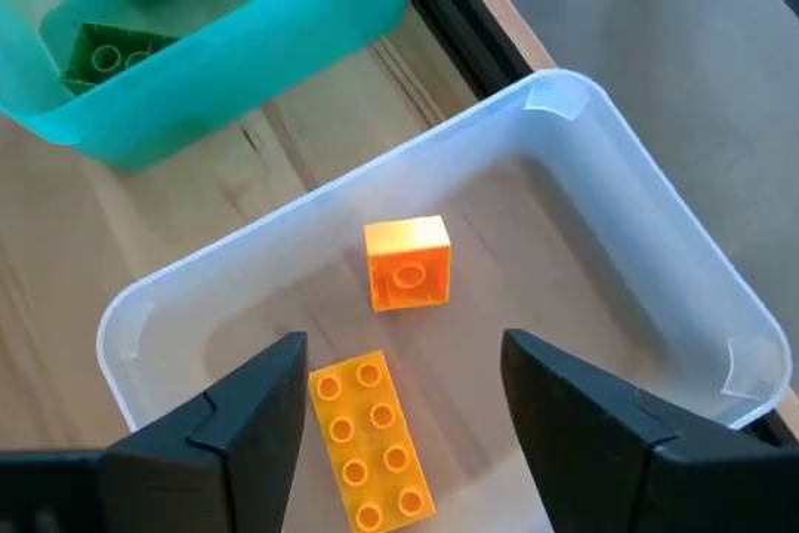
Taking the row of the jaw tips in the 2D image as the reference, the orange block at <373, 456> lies below it.
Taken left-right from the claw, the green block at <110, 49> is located 12.9 cm left.
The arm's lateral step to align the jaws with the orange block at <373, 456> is 0.7 cm left.
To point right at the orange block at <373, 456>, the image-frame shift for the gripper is down.
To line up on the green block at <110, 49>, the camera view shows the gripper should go up.
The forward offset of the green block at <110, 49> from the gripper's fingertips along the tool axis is 14.7 cm.
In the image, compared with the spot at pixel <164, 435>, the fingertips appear higher.
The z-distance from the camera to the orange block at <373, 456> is 17.8 cm.
